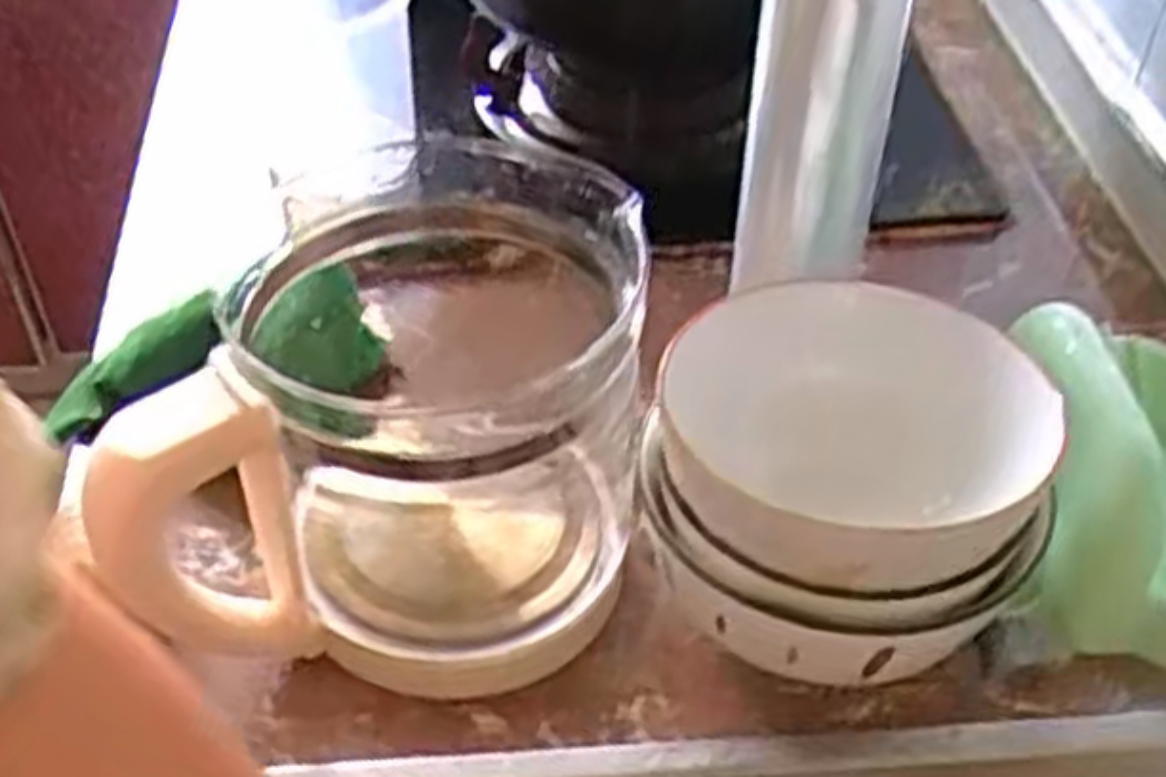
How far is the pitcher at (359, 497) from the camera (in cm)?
53.1
